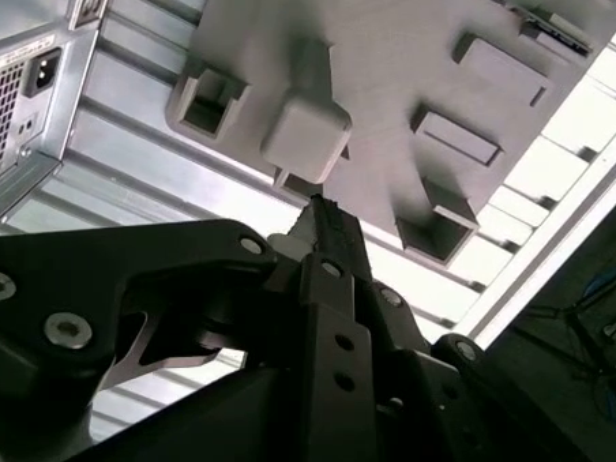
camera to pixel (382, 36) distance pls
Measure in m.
0.323 meters
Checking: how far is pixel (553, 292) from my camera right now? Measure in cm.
138.2 centimeters
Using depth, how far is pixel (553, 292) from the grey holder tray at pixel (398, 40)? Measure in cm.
123.2 centimeters
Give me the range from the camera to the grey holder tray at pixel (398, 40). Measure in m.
0.325 meters
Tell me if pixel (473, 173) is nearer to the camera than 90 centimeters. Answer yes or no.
yes
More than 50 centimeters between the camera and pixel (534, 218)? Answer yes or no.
no
